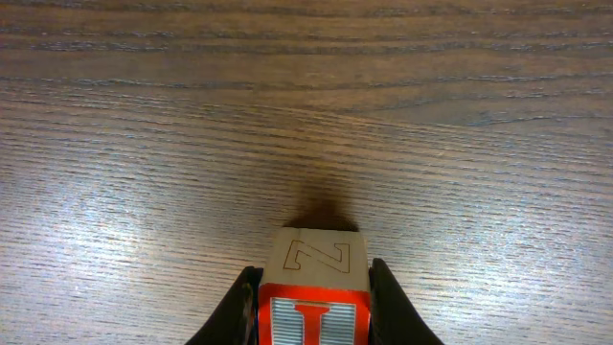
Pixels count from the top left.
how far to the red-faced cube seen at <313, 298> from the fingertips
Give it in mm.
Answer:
19 mm.
